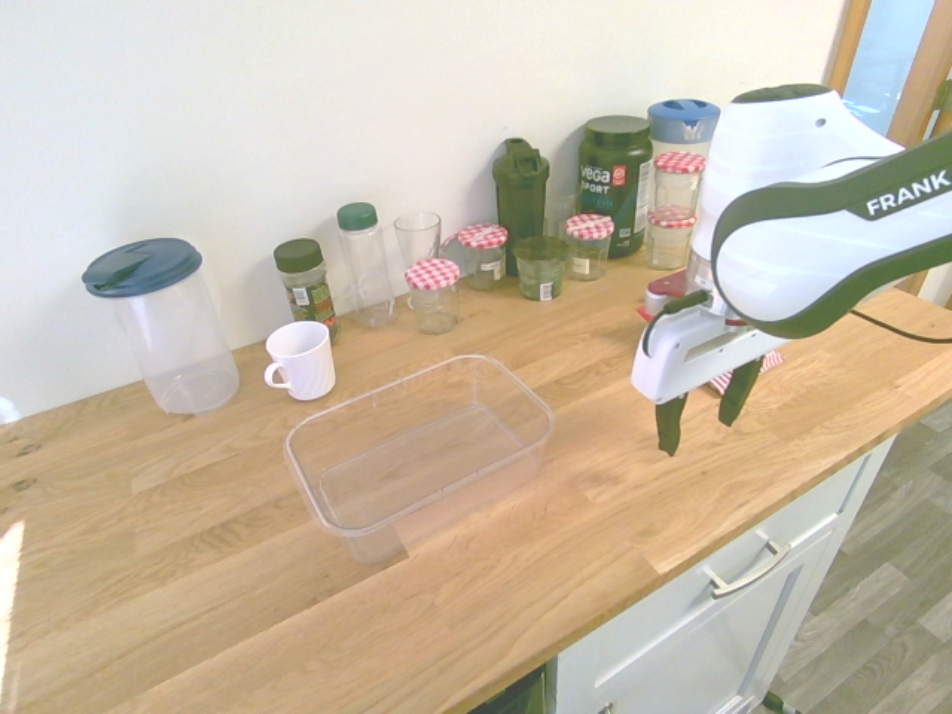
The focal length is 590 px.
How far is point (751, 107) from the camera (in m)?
0.430
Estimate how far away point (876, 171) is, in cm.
31.3
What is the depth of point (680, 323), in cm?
51.0
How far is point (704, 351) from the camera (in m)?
0.535
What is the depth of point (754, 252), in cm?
36.6
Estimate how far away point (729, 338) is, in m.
0.549
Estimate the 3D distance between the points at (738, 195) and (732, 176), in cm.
1.5
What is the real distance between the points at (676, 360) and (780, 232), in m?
0.183
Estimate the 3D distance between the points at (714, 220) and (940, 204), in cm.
19.5
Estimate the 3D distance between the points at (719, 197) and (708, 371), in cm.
16.5
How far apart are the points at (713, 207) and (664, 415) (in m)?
0.215
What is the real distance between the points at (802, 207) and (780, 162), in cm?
11.0
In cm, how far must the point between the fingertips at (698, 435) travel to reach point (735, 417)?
4.5
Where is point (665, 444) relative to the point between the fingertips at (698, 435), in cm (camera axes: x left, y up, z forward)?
4.3, -0.6, -2.3
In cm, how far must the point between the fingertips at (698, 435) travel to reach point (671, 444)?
5.3
